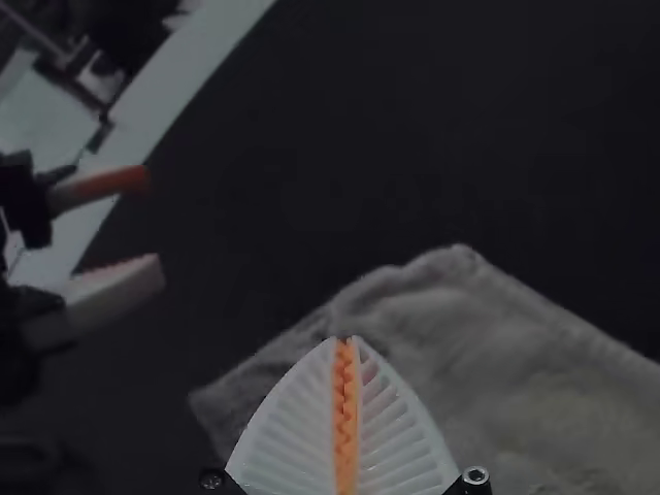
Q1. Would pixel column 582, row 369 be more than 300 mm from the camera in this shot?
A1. nope

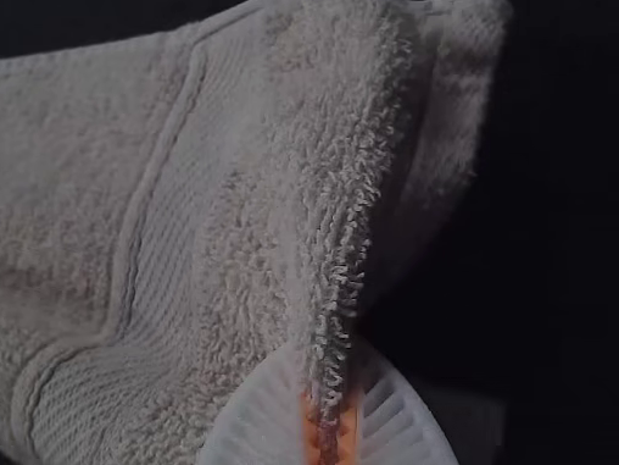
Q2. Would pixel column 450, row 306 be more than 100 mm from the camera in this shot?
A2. yep

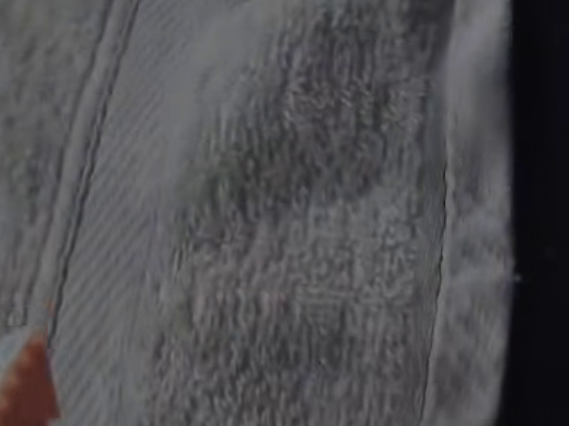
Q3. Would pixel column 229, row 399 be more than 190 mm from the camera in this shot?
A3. nope

